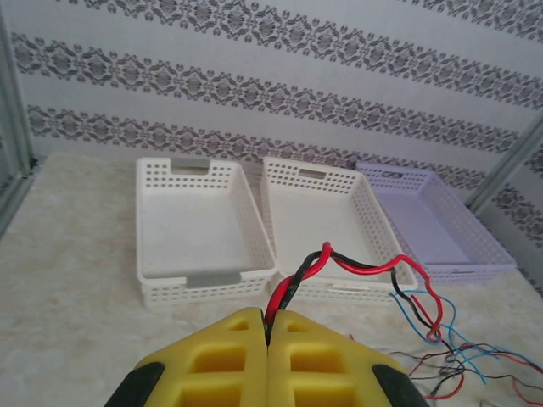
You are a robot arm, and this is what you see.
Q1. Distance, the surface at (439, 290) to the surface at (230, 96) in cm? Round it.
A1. 60

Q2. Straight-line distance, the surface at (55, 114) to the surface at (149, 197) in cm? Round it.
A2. 25

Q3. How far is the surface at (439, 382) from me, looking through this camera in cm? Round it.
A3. 54

